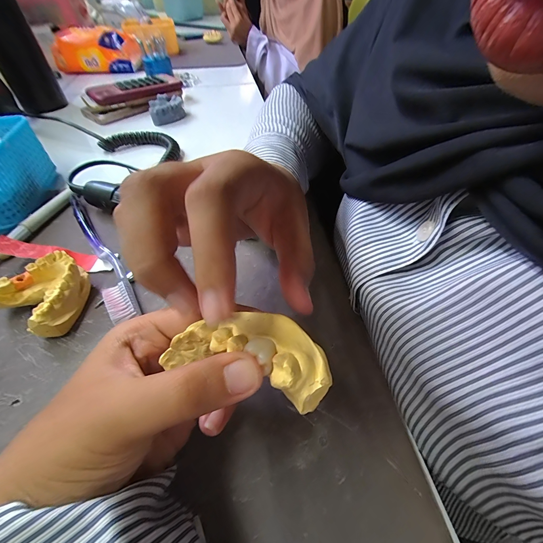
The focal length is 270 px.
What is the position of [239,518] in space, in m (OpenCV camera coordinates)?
(-0.015, 0.116, 0.129)

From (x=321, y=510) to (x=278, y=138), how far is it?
23.7cm

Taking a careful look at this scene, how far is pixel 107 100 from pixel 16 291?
38.3cm

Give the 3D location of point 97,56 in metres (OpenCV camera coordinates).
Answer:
(-0.373, -0.462, 0.589)

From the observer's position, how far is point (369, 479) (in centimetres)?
13.9

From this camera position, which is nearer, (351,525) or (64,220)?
(351,525)

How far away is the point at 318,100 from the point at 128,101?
0.352 meters

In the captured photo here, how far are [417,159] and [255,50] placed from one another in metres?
0.939

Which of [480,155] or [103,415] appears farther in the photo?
[480,155]

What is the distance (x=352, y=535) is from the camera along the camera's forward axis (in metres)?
0.126

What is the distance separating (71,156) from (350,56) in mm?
386

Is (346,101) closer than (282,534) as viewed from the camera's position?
No

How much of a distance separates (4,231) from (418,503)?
0.379 m

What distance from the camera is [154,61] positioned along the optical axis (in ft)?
1.922

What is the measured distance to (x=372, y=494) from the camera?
0.135 meters

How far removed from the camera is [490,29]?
6.5 centimetres

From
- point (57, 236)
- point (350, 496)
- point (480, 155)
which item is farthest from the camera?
point (57, 236)

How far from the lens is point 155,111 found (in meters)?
0.429

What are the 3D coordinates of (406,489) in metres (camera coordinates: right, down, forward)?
(0.067, 0.108, 0.137)

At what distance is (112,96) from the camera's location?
444 mm

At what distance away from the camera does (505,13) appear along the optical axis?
6.1 centimetres

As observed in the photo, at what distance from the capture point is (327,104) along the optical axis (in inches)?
10.36

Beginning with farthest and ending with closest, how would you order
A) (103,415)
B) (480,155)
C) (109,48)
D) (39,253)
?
(109,48) → (39,253) → (480,155) → (103,415)
